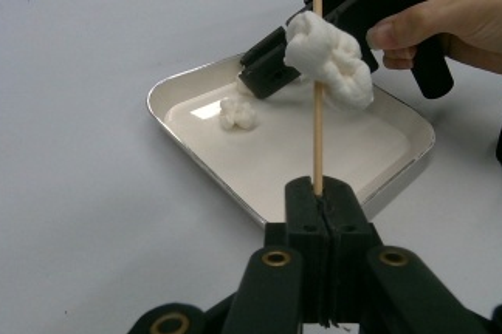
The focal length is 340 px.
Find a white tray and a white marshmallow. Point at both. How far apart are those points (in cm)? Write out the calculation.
White tray: at (380, 138), depth ≈ 24.1 cm
White marshmallow: at (323, 50), depth ≈ 9.6 cm
Difference in the image plane ≈ 5.9 cm
Depth difference = 24.1 - 9.6 = 14.5 cm
Straight-line distance = sqrt(difference in the image plane^2 + depth difference^2) = sqrt(5.9^2 + 14.5^2) = 15.7 cm
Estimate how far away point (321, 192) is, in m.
0.099
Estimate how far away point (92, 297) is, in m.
0.144
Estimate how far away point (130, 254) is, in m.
0.160
